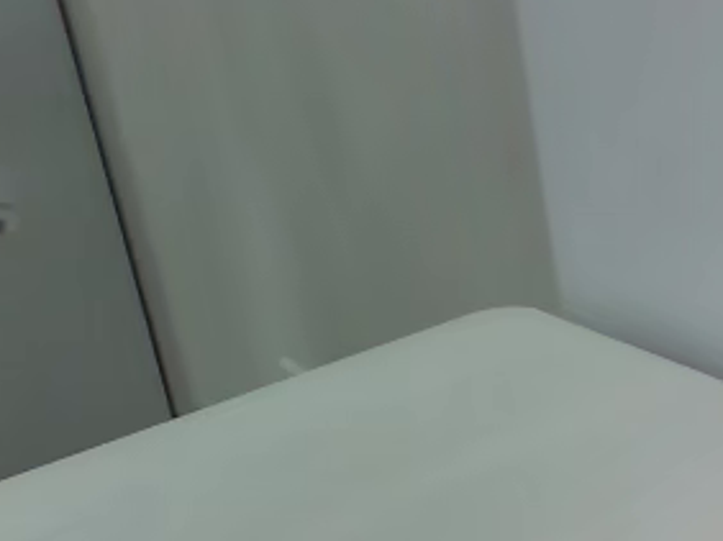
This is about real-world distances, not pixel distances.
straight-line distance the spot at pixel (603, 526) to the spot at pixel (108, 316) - 4.5 feet
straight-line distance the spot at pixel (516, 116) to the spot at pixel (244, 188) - 1.7 feet
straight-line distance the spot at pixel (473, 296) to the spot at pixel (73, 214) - 2.5 feet
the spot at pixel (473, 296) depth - 4.1 feet
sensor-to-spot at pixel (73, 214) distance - 6.2 feet
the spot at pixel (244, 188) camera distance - 5.1 feet
